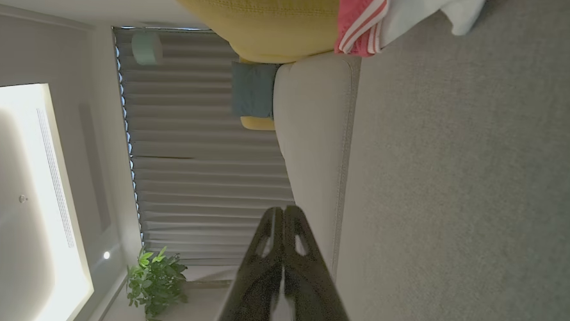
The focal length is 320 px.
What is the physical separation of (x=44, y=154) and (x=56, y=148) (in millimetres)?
121

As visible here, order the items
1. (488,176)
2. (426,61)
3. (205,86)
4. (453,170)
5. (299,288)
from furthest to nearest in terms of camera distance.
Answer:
(205,86) > (426,61) > (453,170) > (488,176) > (299,288)

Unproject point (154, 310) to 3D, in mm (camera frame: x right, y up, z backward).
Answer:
(-1473, -1688, -3378)

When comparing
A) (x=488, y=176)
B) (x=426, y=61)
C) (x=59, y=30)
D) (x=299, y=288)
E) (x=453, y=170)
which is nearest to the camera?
(x=299, y=288)

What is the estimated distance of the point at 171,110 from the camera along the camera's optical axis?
378.7 cm

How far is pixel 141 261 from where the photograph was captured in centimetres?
360.9

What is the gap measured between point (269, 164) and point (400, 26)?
12.507 feet

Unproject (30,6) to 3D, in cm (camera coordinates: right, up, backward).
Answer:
(-183.6, 111.1, -229.1)

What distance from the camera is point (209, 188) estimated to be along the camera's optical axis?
4.062 meters

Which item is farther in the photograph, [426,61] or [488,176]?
[426,61]

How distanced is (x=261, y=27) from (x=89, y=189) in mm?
3736

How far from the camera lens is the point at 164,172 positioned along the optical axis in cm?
398.0

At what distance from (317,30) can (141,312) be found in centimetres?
386.7

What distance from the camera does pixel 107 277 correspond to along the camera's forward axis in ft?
12.583

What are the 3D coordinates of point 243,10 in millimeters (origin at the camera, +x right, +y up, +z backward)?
(-64, 231, -510)

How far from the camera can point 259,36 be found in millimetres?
628

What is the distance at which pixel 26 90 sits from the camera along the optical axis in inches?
101.63

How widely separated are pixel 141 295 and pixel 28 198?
1589 millimetres

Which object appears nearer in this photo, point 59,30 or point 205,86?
point 59,30

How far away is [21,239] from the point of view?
8.047ft

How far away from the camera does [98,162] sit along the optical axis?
3740mm

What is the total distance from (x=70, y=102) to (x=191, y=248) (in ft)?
7.552

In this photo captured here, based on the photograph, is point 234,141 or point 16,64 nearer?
point 16,64
